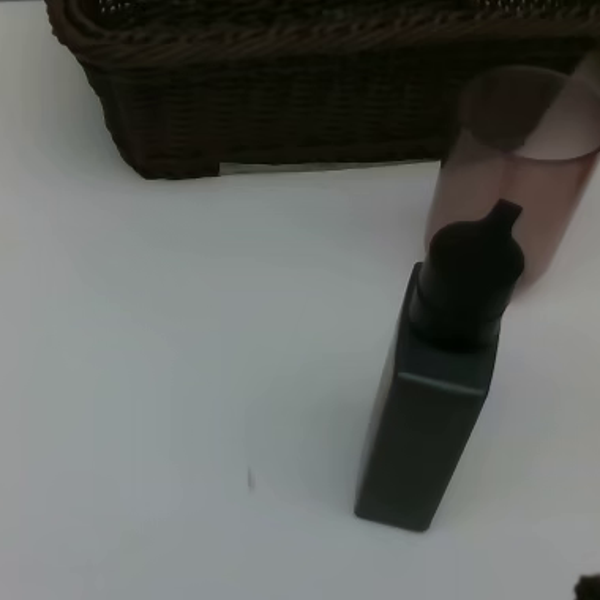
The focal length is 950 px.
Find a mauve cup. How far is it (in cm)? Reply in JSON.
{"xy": [534, 131], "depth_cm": 46.4}
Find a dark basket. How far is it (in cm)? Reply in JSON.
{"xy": [209, 81], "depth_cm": 47.0}
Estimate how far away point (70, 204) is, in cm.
52.1
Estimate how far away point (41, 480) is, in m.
0.417
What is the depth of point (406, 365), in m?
0.333
